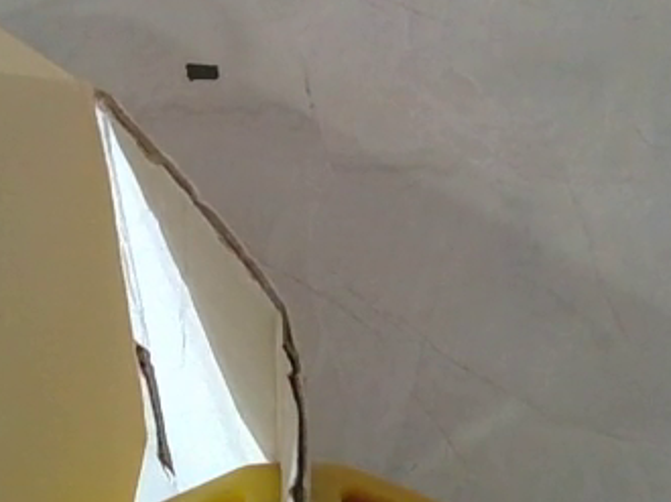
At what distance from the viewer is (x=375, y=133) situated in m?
0.290

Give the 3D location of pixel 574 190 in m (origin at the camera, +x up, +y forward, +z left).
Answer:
(0.020, 0.267, -0.078)

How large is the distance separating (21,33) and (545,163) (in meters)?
0.235

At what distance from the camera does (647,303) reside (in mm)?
241

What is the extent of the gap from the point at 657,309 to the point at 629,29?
0.123m

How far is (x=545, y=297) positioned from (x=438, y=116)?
0.082 meters

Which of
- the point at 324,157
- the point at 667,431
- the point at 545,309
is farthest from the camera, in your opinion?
the point at 324,157

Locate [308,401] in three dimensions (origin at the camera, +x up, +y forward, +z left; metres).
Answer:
(-0.043, 0.234, 0.008)

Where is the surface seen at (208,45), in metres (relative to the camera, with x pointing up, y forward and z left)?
(0.086, 0.327, 0.053)

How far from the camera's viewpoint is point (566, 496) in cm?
21.2

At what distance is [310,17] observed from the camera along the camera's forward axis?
0.330m

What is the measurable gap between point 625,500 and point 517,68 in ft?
0.525

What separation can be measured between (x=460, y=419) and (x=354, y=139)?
11.1 centimetres

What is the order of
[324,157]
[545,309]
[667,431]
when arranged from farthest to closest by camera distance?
[324,157]
[545,309]
[667,431]

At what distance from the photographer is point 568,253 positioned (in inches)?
9.98

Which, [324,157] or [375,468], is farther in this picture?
[324,157]

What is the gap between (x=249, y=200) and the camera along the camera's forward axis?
27.8cm

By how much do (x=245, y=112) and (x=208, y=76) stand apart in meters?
0.027

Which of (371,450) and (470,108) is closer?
(371,450)

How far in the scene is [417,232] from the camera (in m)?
0.264

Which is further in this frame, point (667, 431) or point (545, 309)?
point (545, 309)

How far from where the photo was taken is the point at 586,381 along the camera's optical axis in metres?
0.230

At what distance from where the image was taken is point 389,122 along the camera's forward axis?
29.2 cm
